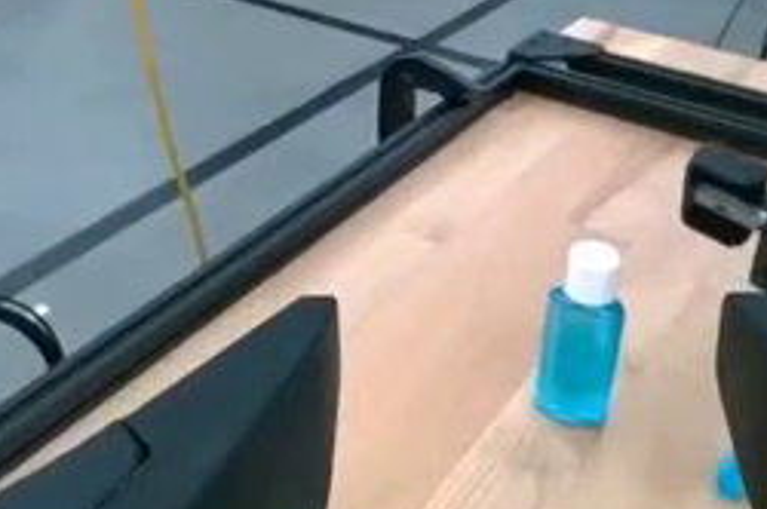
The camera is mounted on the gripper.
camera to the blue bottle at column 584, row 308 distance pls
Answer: 43.7 cm
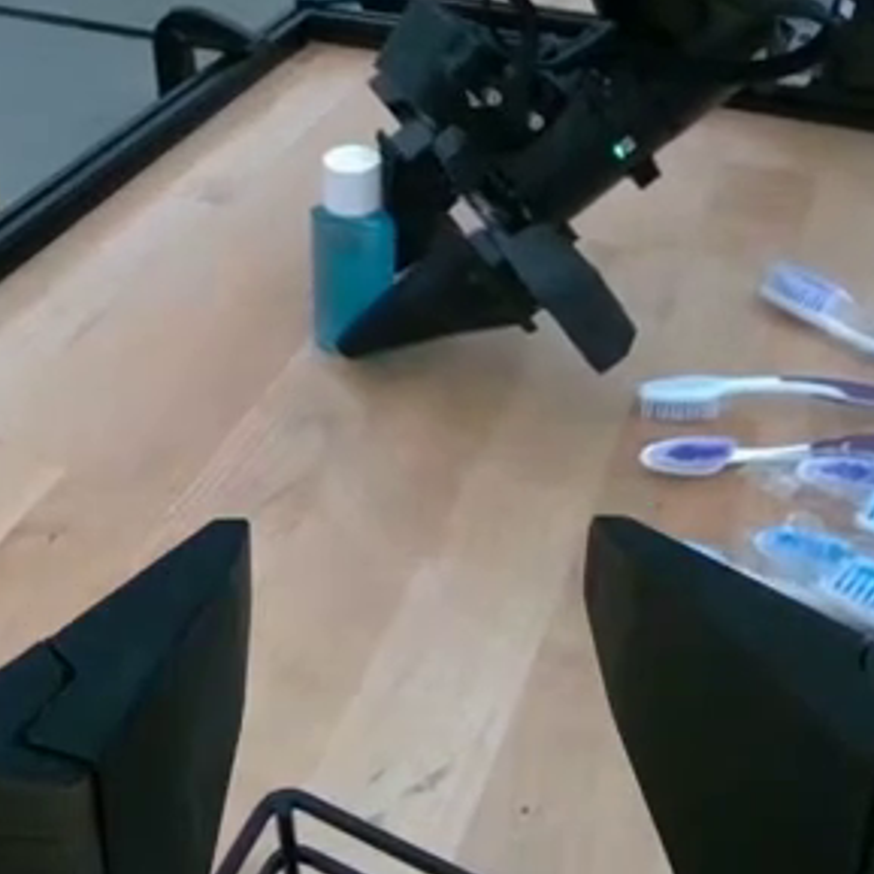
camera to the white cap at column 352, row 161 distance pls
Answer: 37.2 cm
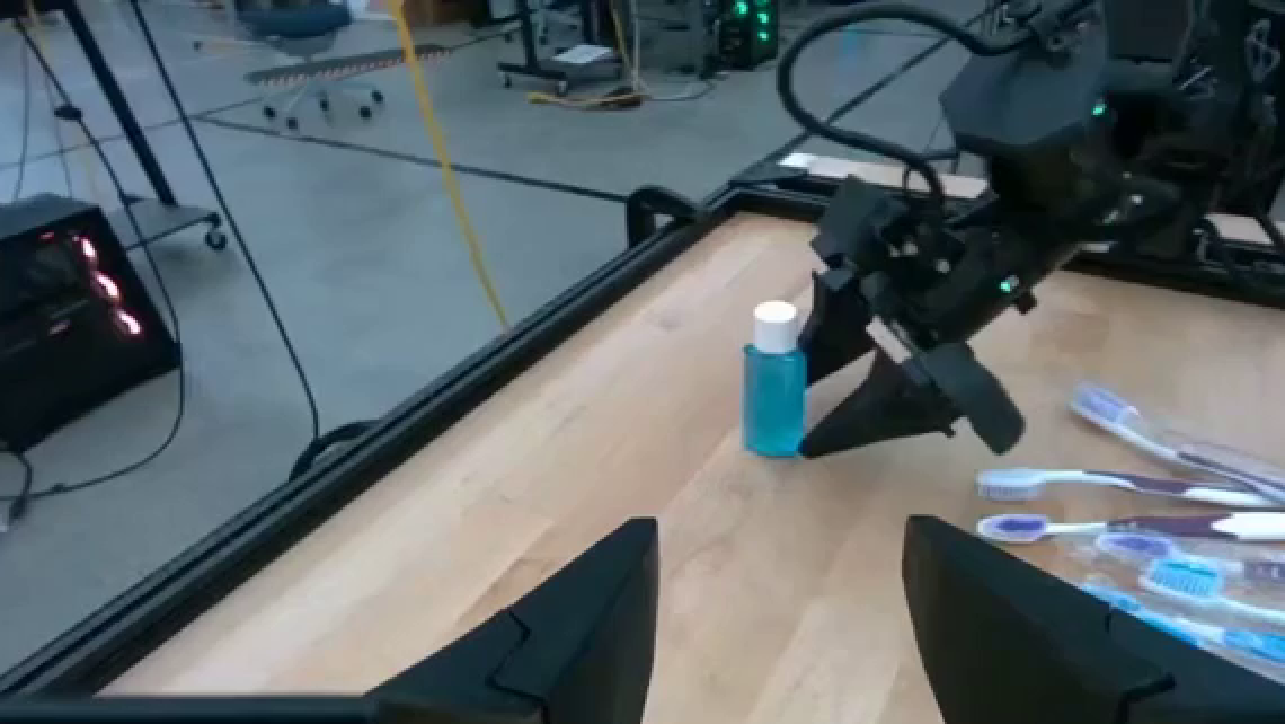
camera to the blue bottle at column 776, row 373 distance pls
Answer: 38.8 cm
